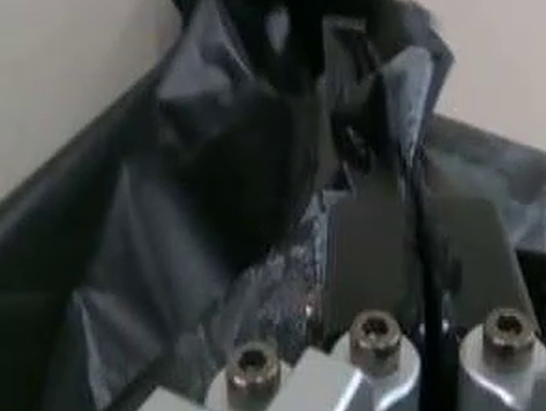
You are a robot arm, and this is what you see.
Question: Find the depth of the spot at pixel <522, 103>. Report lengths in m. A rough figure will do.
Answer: Roughly 0.52 metres.

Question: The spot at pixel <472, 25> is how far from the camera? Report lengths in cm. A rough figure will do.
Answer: About 47 centimetres.

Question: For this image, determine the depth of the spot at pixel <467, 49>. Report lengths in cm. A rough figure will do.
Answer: The camera is 48 centimetres from the spot at pixel <467, 49>.

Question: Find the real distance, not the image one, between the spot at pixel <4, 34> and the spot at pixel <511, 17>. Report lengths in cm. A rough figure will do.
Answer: Somewhere around 38 centimetres.

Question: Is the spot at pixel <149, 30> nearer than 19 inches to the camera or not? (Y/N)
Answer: Y

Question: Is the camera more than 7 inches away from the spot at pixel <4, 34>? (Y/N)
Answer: Y

